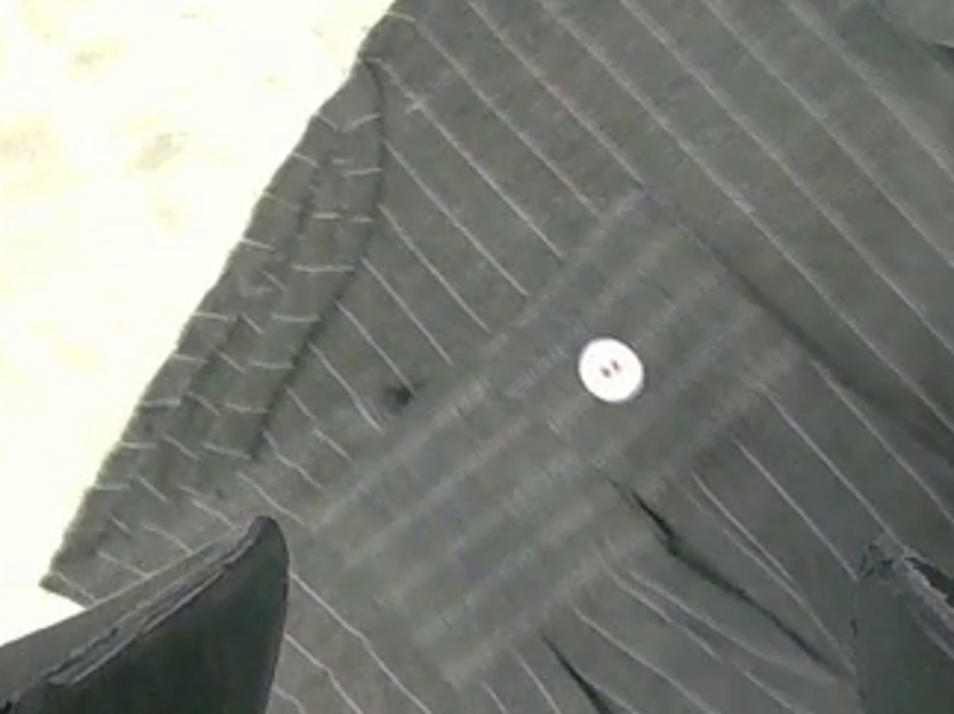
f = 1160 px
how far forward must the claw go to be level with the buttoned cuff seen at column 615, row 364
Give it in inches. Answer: Roughly 3.4 inches.
